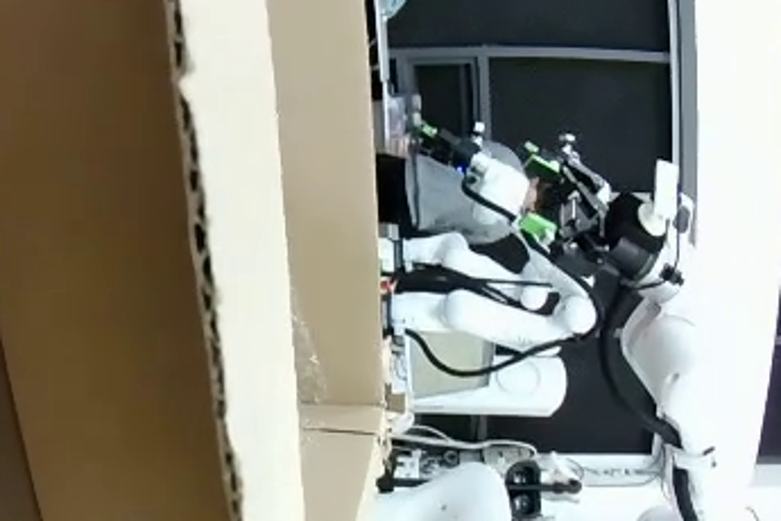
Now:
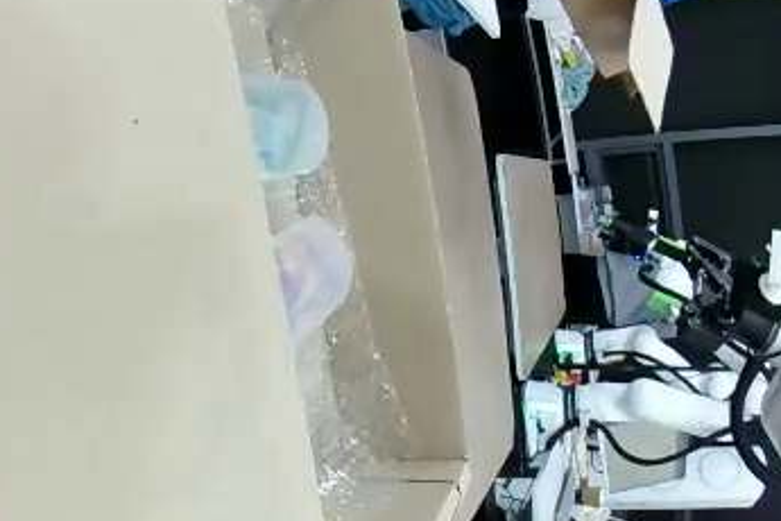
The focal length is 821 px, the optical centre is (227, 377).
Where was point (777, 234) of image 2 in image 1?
[662, 167]
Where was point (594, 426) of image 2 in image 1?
[407, 335]
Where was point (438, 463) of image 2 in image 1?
[351, 409]
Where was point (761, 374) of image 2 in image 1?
[628, 304]
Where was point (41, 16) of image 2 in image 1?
out of view
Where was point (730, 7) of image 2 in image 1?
out of view
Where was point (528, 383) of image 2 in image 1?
hidden
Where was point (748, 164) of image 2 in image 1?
[565, 84]
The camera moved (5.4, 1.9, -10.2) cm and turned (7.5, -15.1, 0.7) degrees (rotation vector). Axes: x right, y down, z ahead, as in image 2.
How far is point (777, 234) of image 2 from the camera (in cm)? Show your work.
In image 1: (662, 167)
Lens distortion: too large to triangulate
Depth by eye ≈ 77.0 cm
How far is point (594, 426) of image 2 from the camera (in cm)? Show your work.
In image 1: (407, 335)
Lens distortion: too large to triangulate
Depth by eye ≈ 239.7 cm
